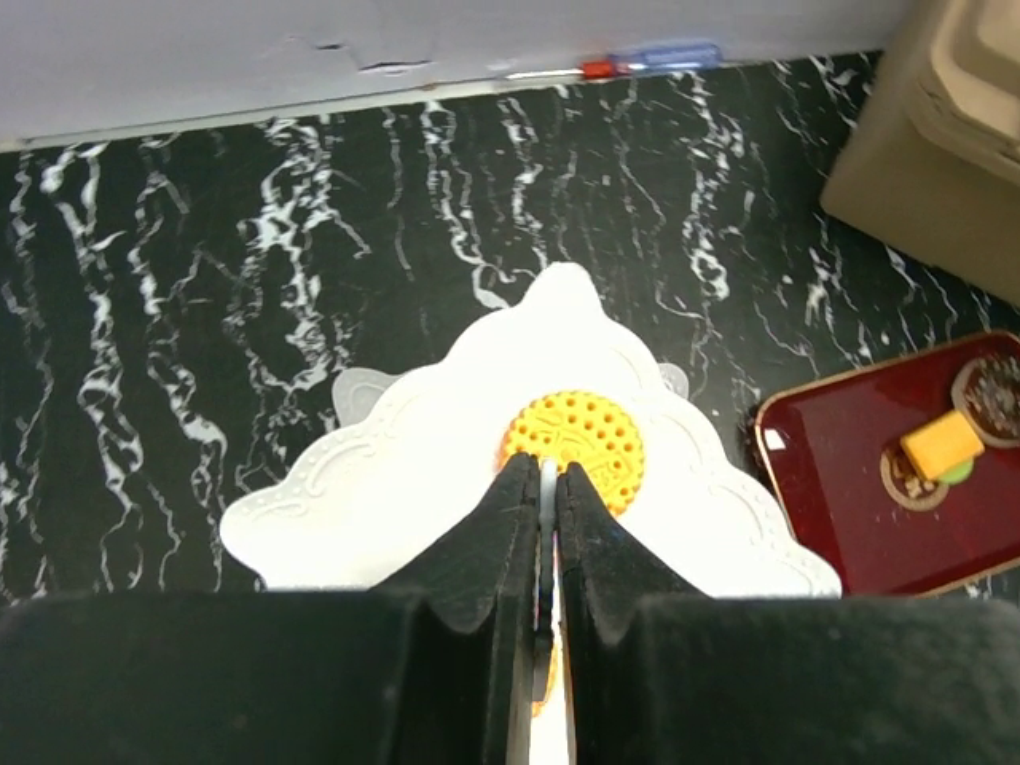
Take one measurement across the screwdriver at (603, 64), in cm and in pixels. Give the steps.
True size ~ 18.0 cm
Edges: (511, 73), (721, 54)
Size in pixels = sqrt((721 - 511)**2 + (73 - 54)**2) = 211 px
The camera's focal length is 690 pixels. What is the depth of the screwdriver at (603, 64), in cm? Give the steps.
Distance from the camera = focal length * true size / size in pixels = 690 * 18.0 / 211 = 58.9 cm
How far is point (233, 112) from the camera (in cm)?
52.6
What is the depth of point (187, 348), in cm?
48.4
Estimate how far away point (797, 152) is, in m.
0.572
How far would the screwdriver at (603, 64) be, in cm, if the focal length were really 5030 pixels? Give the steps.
Distance from the camera = focal length * true size / size in pixels = 5030 * 18.0 / 211 = 429.1 cm
